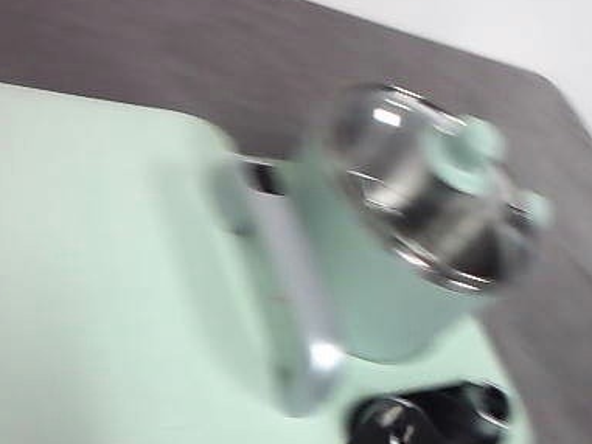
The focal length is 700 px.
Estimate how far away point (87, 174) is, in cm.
34.9
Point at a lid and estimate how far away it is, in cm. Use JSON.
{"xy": [420, 169], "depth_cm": 41.3}
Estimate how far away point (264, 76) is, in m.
0.65
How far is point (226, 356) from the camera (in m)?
0.33
